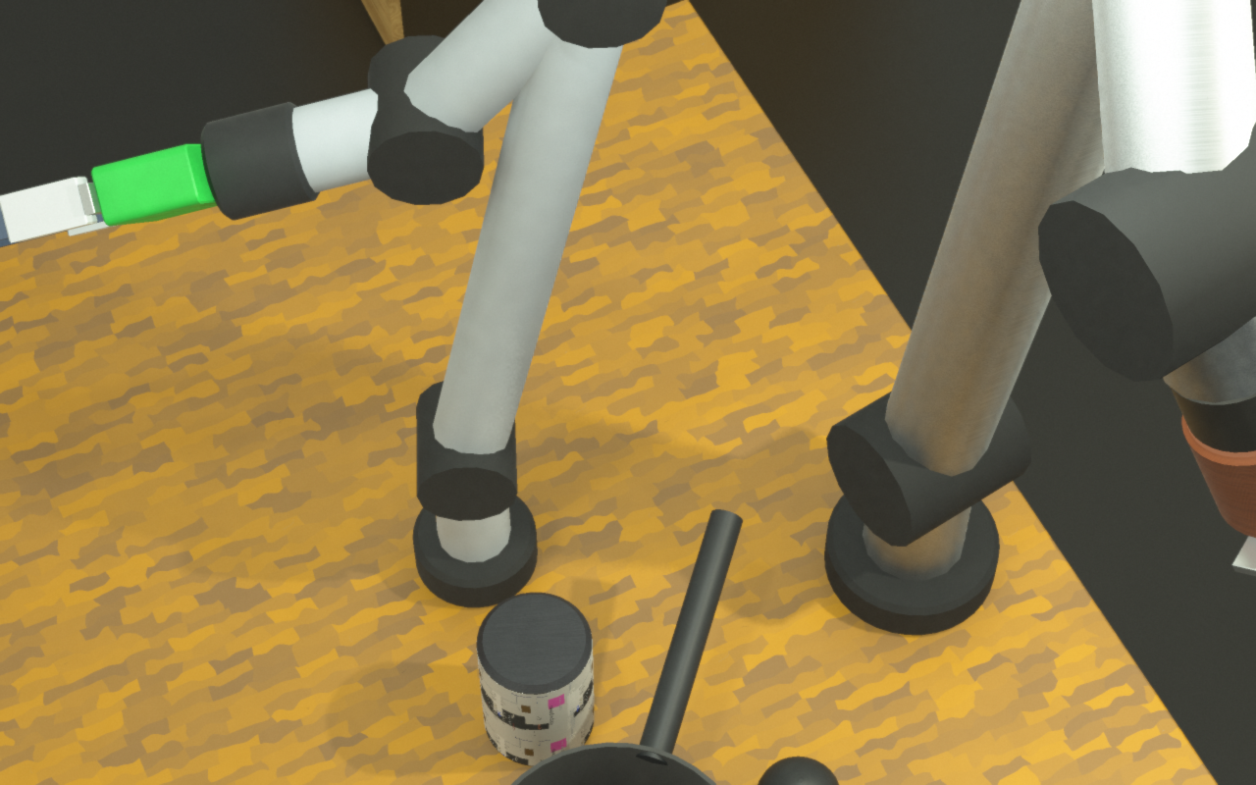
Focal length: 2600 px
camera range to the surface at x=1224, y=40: 1.14 meters
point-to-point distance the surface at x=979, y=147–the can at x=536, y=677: 0.47 meters
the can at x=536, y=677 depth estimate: 1.64 meters
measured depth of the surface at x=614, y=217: 1.99 meters
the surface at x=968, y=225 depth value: 1.42 meters
